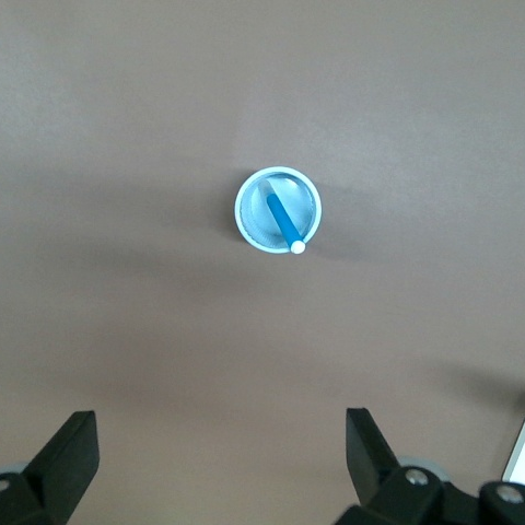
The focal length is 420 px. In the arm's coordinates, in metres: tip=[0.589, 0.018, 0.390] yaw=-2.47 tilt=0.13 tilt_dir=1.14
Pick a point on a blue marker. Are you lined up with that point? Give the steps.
Blue marker: at (294, 240)
Where the gripper would land: (273, 257)
Error right in the picture ≈ 0.026 m
Error up in the picture ≈ 0.036 m
Picture right, in the arm's axes = (cos(yaw), sin(yaw)) = (cos(-2.47), sin(-2.47)) = (-0.783, -0.622)
Picture up, in the arm's axes = (-sin(yaw), cos(yaw)) = (0.622, -0.783)
Move = error right * picture right + error up * picture up = 0.026 * (-0.783, -0.622) + 0.036 * (0.622, -0.783) = (0.002, -0.044) m
Target = tip + move = (0.589, 0.018) + (0.002, -0.044) = (0.591, -0.026) m
Distance to move = sqrt(0.002^2 + (-0.044)^2) = 0.044 m
Lined up (within 0.02 m)? 0.044 >= 0.02, so no
